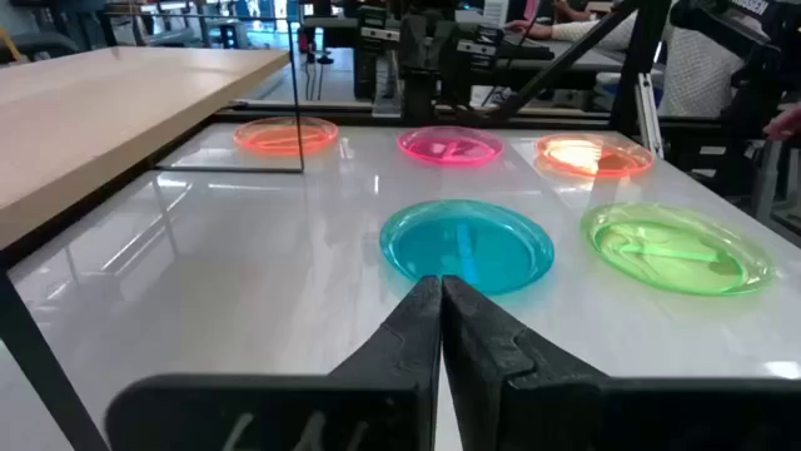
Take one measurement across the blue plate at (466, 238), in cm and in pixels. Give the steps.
Actual size ≈ 16.6 cm
Edge pixels: (381, 228), (552, 261)
Apparent size = √((552 - 381)² + (261 - 228)²) = 174 px
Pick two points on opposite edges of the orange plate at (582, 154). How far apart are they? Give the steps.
Actual size ≈ 17.0 cm
Edge pixels: (537, 155), (652, 155)
Apparent size = 652 - 537 = 115 px
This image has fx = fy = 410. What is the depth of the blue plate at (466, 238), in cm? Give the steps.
Depth = focal length × actual size / apparent size = 410 × 16.6 / 174 = 39.1 cm
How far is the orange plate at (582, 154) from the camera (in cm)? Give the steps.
Depth = focal length × actual size / apparent size = 410 × 17.0 / 115 = 60.6 cm
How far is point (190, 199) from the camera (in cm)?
46.9
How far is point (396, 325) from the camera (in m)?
0.08
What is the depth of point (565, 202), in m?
0.49
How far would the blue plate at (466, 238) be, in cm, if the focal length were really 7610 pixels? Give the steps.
Depth = focal length × actual size / apparent size = 7610 × 16.6 / 174 = 726.0 cm
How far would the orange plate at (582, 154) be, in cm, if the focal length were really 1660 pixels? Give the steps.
Depth = focal length × actual size / apparent size = 1660 × 17.0 / 115 = 245.4 cm
